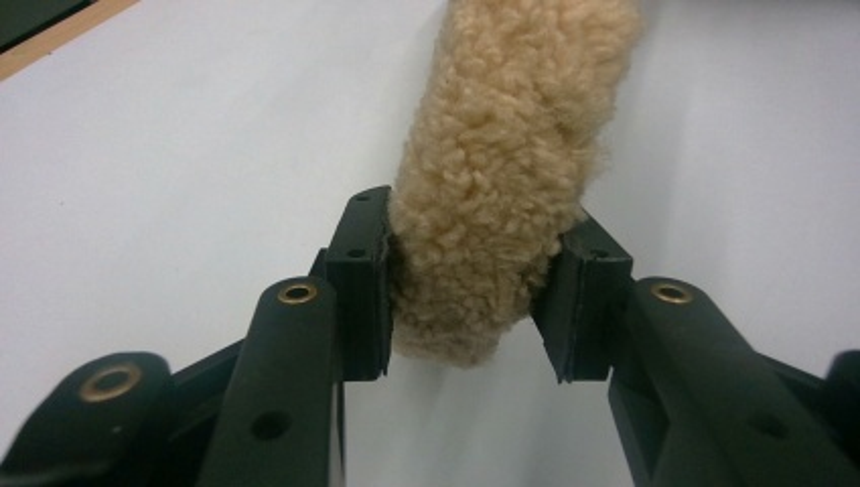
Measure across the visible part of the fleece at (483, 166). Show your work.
Physical size ≈ 3.8 cm
Endpoints: (406, 142), (580, 196)
Size in the image = √((580 - 406)² + (196 - 142)²) = 182 px
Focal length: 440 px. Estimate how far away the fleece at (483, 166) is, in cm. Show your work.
Distance from the camera = focal length · physical size / size in the image = 440 · 3.8 / 182 = 9.2 cm
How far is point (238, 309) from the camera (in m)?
0.17
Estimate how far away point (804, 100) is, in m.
0.23
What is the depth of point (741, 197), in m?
0.19
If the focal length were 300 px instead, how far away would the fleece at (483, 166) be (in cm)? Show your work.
Distance from the camera = focal length · physical size / size in the image = 300 · 3.8 / 182 = 6.3 cm
